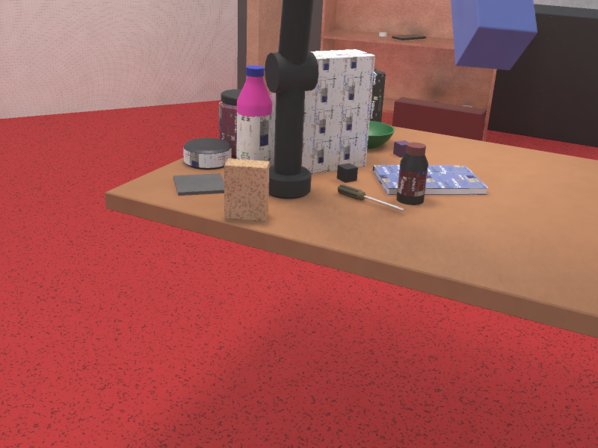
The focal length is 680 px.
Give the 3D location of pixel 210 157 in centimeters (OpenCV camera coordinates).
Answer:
(-15.4, -11.6, 118.3)

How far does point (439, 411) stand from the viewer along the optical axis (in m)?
1.630

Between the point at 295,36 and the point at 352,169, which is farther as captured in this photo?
the point at 352,169

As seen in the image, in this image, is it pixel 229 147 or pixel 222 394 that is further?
pixel 222 394

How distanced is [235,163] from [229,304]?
1123 mm

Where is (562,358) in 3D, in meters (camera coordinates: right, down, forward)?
(0.717, 0.365, 1.857)

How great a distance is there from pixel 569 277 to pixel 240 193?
1.506 feet

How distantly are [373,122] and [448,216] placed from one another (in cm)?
41.7

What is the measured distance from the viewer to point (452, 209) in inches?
42.25

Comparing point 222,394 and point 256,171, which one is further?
point 222,394

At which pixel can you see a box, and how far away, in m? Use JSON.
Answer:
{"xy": [246, 190], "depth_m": 0.982}

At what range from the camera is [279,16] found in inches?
102.89

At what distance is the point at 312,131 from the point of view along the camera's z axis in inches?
45.87

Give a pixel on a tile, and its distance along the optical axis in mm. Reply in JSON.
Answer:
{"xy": [199, 184], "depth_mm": 1113}

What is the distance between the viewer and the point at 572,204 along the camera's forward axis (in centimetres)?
111.3

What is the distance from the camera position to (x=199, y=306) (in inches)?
79.71

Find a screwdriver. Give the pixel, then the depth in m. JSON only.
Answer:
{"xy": [361, 196], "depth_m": 1.082}

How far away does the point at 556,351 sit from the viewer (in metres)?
1.886

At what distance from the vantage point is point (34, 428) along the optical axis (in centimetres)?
151.5

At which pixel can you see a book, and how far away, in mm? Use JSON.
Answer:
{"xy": [436, 180], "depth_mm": 1160}

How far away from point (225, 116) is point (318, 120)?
182 mm
